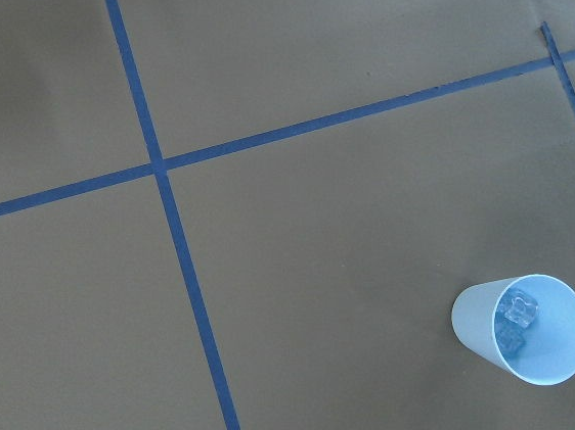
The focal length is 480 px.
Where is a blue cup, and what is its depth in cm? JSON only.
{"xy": [475, 323], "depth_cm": 36.3}
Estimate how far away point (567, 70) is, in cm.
47.4
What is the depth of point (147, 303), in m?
0.379
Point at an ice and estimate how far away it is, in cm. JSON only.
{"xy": [523, 308], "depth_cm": 38.7}
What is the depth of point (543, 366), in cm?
35.4
